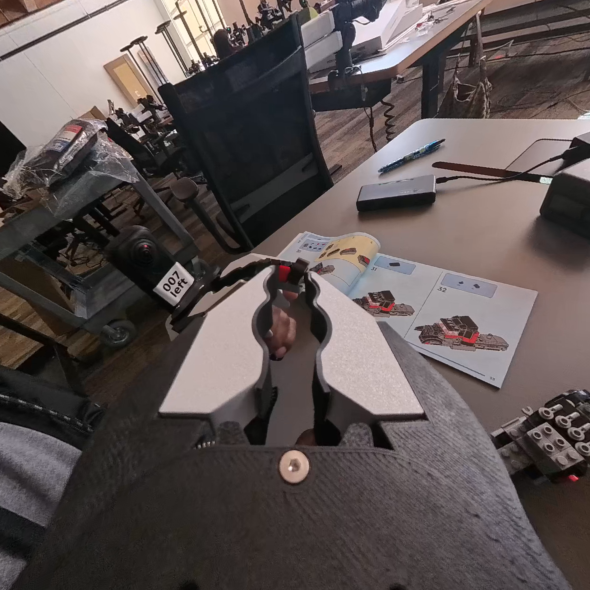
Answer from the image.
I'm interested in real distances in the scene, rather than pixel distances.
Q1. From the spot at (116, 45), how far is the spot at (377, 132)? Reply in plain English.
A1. About 543cm apart.

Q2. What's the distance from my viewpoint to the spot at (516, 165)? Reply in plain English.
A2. 41cm.

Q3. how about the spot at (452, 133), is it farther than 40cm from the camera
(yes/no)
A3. Yes.

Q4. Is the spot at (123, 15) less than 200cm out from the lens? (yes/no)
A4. No.

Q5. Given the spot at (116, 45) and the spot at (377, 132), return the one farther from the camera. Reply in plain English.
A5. It's the spot at (116, 45).

